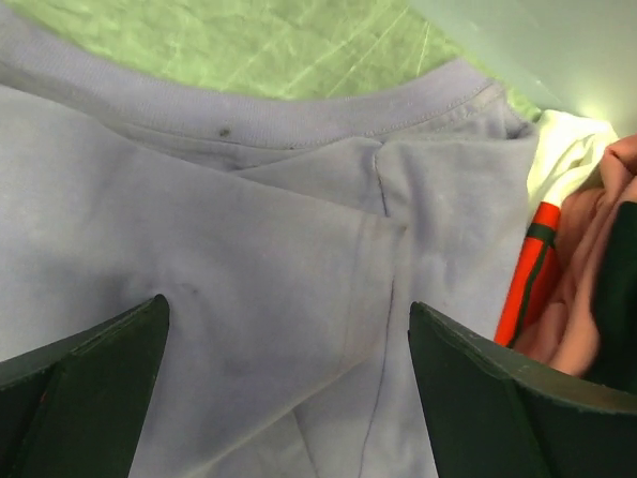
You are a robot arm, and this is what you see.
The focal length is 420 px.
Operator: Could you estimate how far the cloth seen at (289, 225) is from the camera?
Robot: 16.3 centimetres.
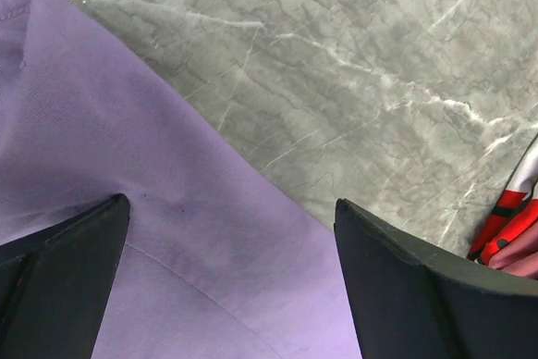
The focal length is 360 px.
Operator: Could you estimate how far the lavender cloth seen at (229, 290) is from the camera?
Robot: 19.0 centimetres.
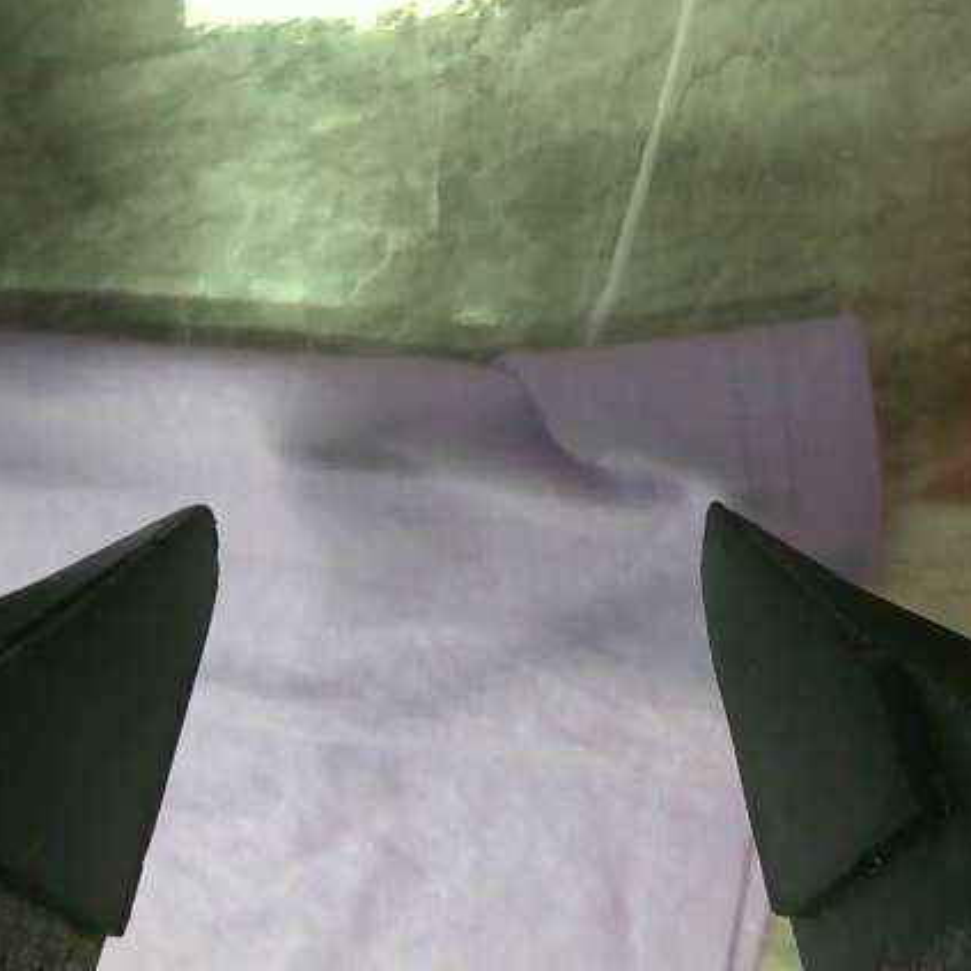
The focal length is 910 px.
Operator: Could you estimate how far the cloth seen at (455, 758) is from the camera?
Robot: 20.6 centimetres.
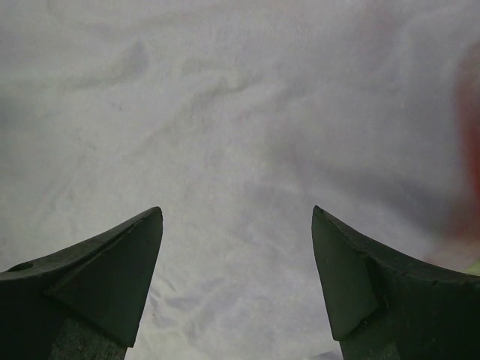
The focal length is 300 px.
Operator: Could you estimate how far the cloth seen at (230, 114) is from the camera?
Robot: 21.1 centimetres.
